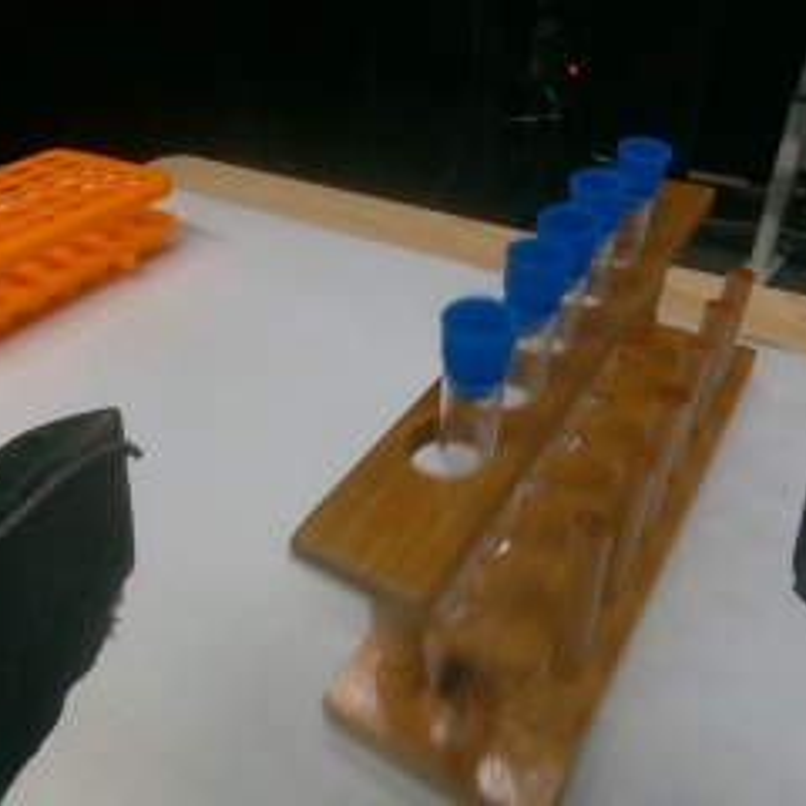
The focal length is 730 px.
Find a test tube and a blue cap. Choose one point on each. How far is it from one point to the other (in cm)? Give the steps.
Test tube: at (535, 273), depth ≈ 17.2 cm
Blue cap: at (475, 320), depth ≈ 16.2 cm
Gap across the image ≈ 2.0 cm
Depth gap = 17.2 - 16.2 = 1.0 cm
Distance = √(gap across the image² + depth gap²) = √(2.0² + 1.0²) = 2.2 cm
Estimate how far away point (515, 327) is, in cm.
15.6
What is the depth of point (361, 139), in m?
1.594
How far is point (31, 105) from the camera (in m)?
1.274
